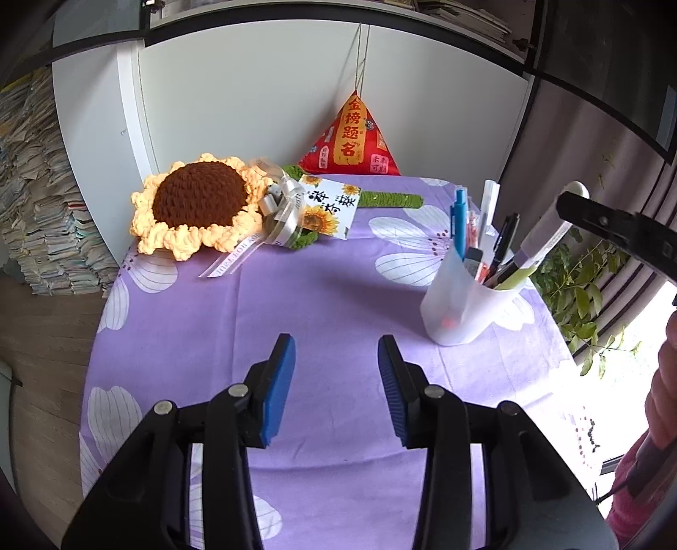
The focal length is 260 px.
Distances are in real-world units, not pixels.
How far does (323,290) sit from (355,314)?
4.3cm

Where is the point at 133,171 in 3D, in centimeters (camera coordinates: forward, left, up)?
(43.5, 49.2, 25.0)

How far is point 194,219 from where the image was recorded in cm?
25.6

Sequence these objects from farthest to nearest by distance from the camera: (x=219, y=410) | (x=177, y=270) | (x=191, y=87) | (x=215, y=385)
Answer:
(x=191, y=87)
(x=177, y=270)
(x=215, y=385)
(x=219, y=410)

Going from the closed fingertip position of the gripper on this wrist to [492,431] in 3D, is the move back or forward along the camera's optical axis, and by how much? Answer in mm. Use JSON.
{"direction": "back", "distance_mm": 71}

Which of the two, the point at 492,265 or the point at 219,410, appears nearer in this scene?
the point at 219,410

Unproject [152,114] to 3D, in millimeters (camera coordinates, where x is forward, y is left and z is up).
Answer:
(397, 438, 380)

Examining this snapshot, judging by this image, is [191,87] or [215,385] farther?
[191,87]

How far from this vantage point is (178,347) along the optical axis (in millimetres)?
209

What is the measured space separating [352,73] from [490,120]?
16.90 inches

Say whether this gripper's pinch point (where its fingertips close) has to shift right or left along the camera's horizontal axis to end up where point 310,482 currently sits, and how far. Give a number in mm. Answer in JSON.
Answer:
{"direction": "left", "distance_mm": 22}

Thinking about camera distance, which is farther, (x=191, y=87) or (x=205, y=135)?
(x=205, y=135)

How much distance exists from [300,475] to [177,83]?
697mm

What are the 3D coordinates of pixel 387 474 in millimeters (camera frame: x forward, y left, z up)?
(157, -37, -155)

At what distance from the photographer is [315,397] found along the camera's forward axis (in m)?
0.198

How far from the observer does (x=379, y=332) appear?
0.246 metres

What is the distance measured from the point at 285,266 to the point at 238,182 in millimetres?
131

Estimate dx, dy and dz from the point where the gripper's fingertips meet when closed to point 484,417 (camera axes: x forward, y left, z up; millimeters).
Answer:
(-67, -46, -10)

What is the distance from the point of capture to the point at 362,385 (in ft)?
0.685

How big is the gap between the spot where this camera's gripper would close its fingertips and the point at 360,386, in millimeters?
100

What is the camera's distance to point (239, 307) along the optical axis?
24.7 cm

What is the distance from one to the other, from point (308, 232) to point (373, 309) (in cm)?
11.8

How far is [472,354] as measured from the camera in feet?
0.771

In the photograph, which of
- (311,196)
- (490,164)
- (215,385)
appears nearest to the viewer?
(215,385)

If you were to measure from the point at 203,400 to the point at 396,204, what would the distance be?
0.354 metres

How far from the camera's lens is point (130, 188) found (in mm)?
462

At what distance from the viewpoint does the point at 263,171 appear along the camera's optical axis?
313 mm
